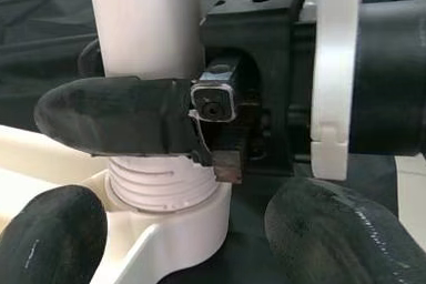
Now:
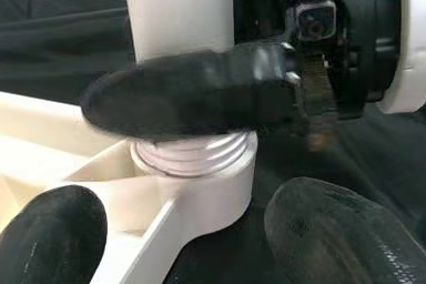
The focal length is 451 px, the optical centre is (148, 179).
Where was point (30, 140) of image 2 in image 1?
out of view
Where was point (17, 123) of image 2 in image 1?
out of view
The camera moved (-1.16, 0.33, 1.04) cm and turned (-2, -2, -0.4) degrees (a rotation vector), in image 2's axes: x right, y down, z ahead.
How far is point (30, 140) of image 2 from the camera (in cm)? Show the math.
In image 1: out of view, so can't triangulate
Depth by eye ≈ 24.3 cm
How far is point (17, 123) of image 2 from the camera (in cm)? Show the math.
In image 1: out of view, so can't triangulate
Depth by eye ≈ 24.3 cm
